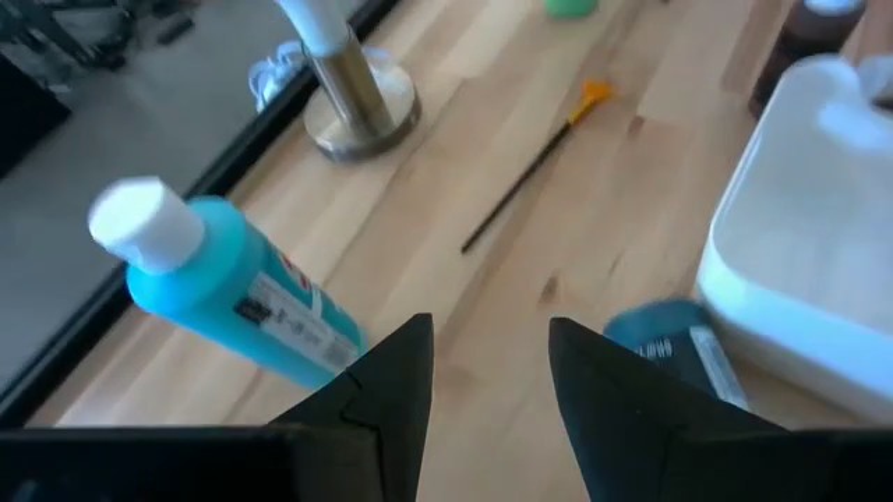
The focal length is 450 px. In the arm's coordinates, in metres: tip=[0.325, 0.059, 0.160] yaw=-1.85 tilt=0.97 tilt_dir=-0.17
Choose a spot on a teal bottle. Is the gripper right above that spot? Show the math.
Teal bottle: at (230, 286)
Going straight down, the gripper lands at: (518, 460)
Error right in the picture ≈ -0.097 m
Error up in the picture ≈ 0.040 m
Picture right, in the arm's axes = (cos(yaw), sin(yaw)) = (cos(-1.85), sin(-1.85)) = (-0.276, -0.961)
Picture up, in the arm's axes = (-sin(yaw), cos(yaw)) = (0.961, -0.276)
Move = error right × picture right + error up × picture up = -0.097 × (-0.276, -0.961) + 0.040 × (0.961, -0.276) = (0.065, 0.082) m
Goal = tip + move = (0.325, 0.059) + (0.065, 0.082) = (0.390, 0.141) m
Distance to move = √(0.065² + 0.082²) = 0.105 m
Lined up (within 0.02 m)? 0.105 ≥ 0.02, so no
